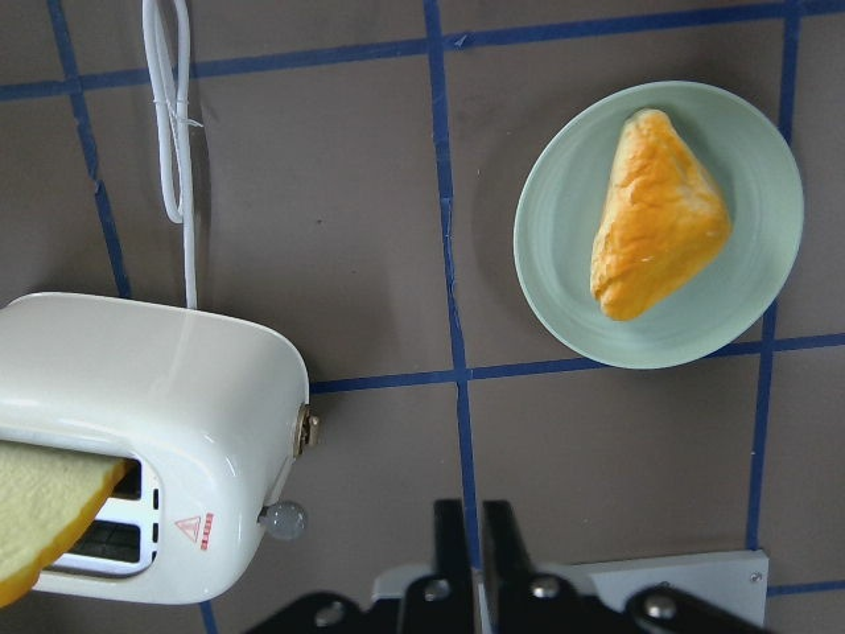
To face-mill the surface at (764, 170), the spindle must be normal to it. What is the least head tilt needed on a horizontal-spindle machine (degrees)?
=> 66 degrees
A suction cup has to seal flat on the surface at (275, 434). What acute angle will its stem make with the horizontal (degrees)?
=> 4 degrees
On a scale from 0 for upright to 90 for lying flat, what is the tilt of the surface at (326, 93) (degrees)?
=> 90 degrees
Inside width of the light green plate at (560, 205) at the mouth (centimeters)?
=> 18.0 centimeters
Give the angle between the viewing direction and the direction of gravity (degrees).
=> 19 degrees
